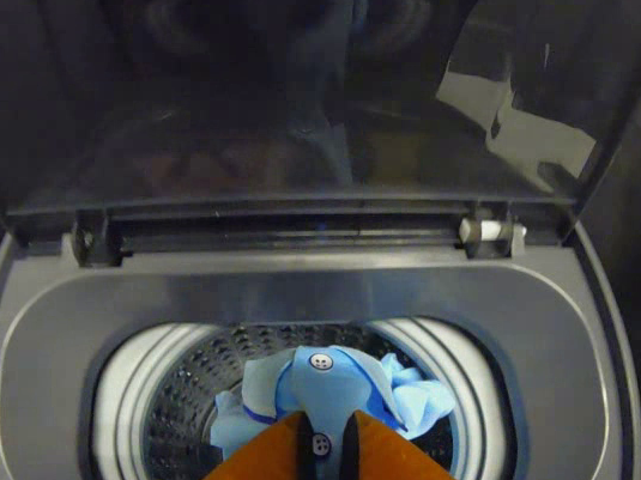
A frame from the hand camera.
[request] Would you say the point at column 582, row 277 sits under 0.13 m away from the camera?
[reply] No.
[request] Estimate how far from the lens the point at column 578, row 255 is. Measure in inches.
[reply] 9.7 in.
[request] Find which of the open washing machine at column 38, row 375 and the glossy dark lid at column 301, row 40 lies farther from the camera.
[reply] The open washing machine.
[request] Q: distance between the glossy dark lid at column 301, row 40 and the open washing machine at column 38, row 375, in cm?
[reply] 27.4 cm.
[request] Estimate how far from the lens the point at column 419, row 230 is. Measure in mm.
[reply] 250 mm.
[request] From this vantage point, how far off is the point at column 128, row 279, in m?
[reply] 0.226 m.
